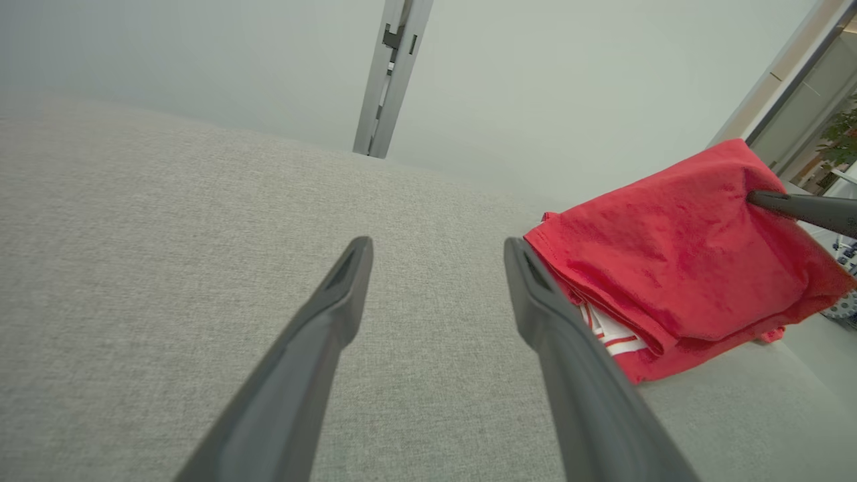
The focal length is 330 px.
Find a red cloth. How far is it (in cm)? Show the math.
Location: (706, 272)
Endpoints: (654, 174), (728, 349)
Span in pixels = √((728 − 654)² + (349 − 174)²) = 190 px
Actual span ≈ 15.9 cm
Distance = focal length × actual span ÷ span in pixels = 330 × 15.9 ÷ 190 = 27.6 cm
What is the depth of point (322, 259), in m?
0.239
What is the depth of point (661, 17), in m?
0.722
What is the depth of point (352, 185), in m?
0.340
